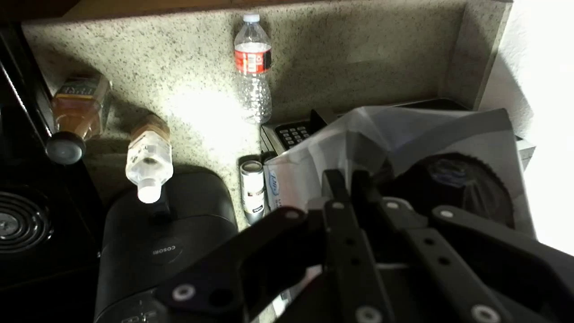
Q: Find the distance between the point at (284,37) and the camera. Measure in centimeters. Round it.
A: 63 cm.
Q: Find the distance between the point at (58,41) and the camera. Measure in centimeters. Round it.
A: 53 cm.
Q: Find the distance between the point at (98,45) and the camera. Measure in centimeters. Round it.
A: 54 cm.
